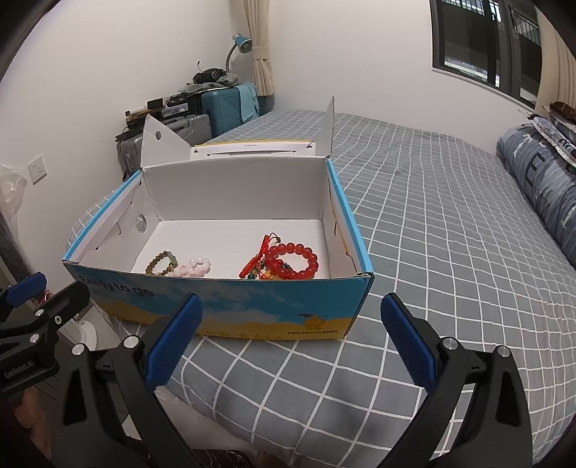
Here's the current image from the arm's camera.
How far into the scene is the box located at [252, 310], counting from the camera? Reply in plain English.
=> Measured from the camera, the box located at [252, 310] is 18.3 cm away.
How far away does the point at [118, 272] sit from the point where this was shot? Reply in plain English.
=> From the look of it, the point at [118, 272] is 15.2 cm from the camera.
Is it the case that the point at [367, 186] is closer to the camera than the point at [418, 173]? Yes or no?
=> Yes
Tell me the distance between the camera and the point at [403, 63]. Reply in plain English.
=> From the viewpoint of this photo, the point at [403, 63] is 80.9 cm away.
How far is the point at [473, 185] from me, looking through this camera? Reply in plain English.
=> Looking through the camera, the point at [473, 185] is about 60.9 cm away.
the depth at the point at [412, 218]? Reply in plain English.
=> The distance from the camera to the point at [412, 218] is 42.0 cm.
distance camera the point at [347, 262]
Reply in plain English.
=> Seen from the camera, the point at [347, 262] lies at a depth of 21.5 cm.
